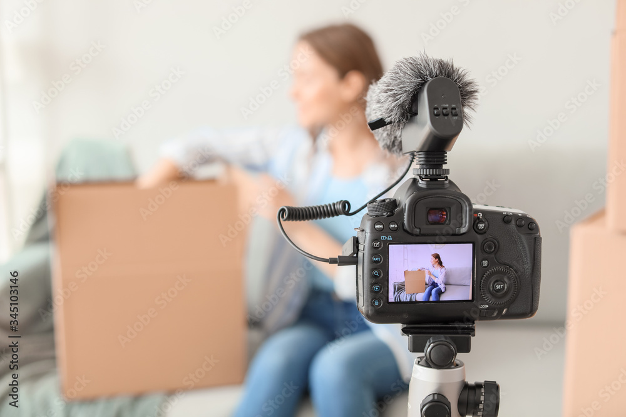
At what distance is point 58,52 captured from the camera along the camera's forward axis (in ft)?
5.19

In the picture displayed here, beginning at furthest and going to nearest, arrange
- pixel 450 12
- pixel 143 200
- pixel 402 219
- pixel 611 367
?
pixel 450 12 > pixel 143 200 > pixel 611 367 > pixel 402 219

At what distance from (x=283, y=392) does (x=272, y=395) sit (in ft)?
0.08

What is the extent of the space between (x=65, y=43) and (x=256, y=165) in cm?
79

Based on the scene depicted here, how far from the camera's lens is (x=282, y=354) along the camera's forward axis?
1.11 metres

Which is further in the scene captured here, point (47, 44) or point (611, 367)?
point (47, 44)

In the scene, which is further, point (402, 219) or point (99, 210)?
point (99, 210)

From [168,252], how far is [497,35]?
107cm

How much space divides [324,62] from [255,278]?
2.26 feet

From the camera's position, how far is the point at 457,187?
52cm

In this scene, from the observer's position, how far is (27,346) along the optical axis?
4.30ft

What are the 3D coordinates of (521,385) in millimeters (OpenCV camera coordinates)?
(445, 379, 1021)

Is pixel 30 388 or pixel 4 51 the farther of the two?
pixel 4 51

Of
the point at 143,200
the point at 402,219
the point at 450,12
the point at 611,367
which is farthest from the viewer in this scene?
the point at 450,12

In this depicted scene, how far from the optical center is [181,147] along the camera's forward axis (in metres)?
1.36

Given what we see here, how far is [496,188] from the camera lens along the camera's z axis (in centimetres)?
120

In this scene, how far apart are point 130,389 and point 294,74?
93 centimetres

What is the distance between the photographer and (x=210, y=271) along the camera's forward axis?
46.6 inches

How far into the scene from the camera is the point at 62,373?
1.14 meters

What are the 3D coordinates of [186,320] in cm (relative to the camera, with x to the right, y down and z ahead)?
(-31, 28, 117)

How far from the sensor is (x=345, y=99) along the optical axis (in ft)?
4.16

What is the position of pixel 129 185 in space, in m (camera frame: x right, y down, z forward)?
(-0.44, -0.05, 1.15)

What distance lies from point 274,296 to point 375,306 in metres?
0.91
